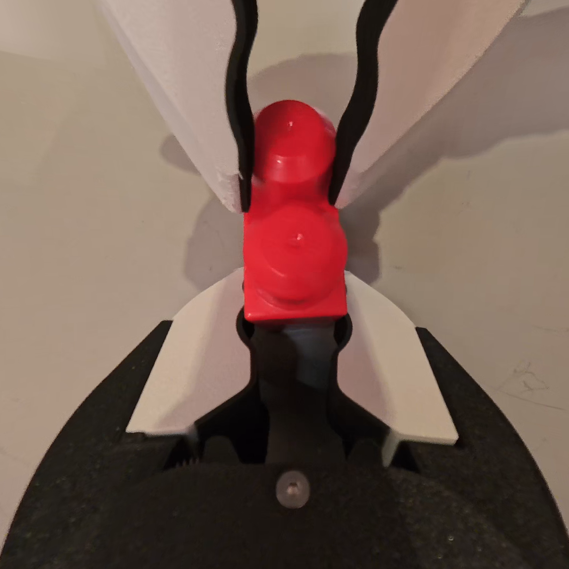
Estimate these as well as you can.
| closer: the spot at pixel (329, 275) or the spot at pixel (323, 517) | The spot at pixel (323, 517). |
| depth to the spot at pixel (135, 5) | 50mm. |
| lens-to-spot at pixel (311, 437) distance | 130mm. |
